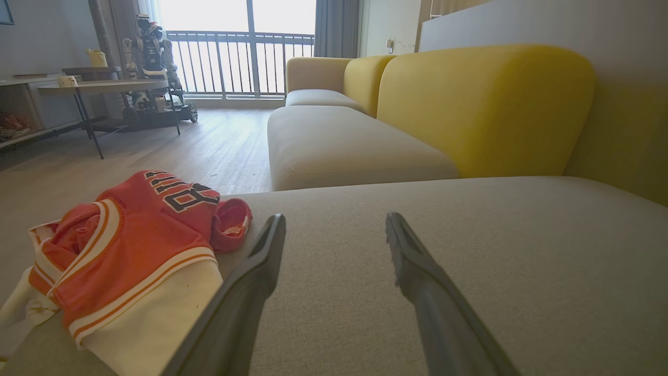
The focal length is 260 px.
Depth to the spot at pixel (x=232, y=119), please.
2720 mm
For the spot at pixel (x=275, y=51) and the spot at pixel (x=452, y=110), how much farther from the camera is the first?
2427 mm
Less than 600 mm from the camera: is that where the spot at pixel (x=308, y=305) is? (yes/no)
Yes
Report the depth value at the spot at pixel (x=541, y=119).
677 mm
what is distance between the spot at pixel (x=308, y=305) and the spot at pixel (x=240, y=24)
3701 mm
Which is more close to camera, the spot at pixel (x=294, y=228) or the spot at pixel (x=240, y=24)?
The spot at pixel (x=294, y=228)
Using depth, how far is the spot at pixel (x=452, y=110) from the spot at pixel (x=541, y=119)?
253 mm
